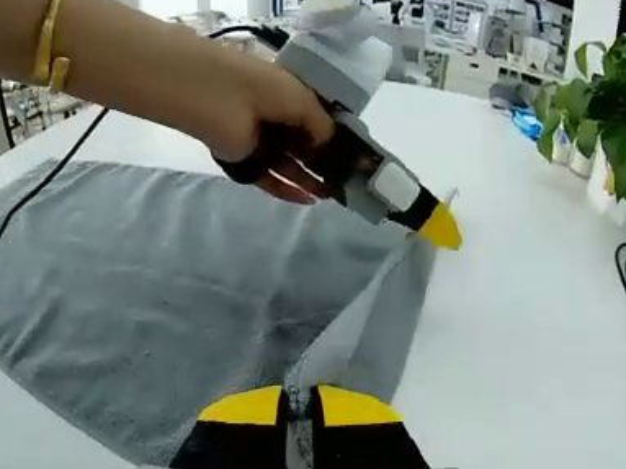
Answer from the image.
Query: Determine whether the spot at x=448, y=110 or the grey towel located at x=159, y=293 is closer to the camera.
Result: The grey towel located at x=159, y=293 is closer to the camera.
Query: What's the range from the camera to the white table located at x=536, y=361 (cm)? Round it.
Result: 22 centimeters, roughly.
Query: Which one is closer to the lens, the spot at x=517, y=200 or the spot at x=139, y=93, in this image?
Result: The spot at x=139, y=93.
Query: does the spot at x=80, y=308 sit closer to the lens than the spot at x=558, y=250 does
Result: Yes
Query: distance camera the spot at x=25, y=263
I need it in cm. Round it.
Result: Approximately 28 centimeters.
